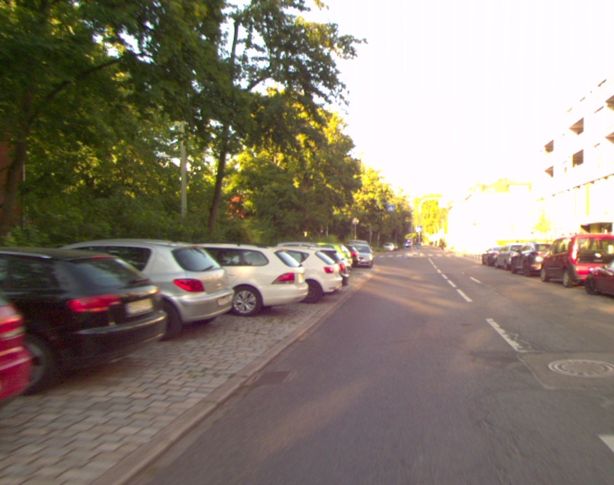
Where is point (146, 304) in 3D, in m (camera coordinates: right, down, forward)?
(-1.77, 0.74, 6.40)

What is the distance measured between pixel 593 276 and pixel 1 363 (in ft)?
45.1

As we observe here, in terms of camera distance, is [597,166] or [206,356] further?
[597,166]

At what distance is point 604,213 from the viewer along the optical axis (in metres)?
36.6

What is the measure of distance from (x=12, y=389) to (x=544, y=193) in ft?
164

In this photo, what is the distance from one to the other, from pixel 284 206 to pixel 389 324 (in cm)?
2145

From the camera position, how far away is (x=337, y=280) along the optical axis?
543 inches

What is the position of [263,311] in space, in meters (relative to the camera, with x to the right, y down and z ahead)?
(-0.76, 1.39, 10.58)

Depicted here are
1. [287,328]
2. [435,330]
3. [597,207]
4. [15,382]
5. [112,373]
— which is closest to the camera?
[15,382]

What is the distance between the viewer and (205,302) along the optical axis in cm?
842

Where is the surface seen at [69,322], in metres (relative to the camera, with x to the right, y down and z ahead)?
(-2.21, 0.79, 5.50)

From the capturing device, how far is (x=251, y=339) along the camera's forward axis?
9160 millimetres

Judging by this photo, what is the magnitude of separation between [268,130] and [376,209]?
59857 millimetres

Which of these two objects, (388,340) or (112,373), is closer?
(112,373)

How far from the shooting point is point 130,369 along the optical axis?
280 inches

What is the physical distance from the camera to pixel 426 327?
9.54 m

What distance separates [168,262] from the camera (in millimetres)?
8362

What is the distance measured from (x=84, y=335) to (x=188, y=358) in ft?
8.00

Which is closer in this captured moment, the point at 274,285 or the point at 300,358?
the point at 300,358

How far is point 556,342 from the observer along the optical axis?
24.3 feet

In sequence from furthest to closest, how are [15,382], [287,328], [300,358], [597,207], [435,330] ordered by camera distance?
[597,207] → [287,328] → [435,330] → [300,358] → [15,382]

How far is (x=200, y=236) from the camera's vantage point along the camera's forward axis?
1696 cm

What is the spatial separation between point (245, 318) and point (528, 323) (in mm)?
5629
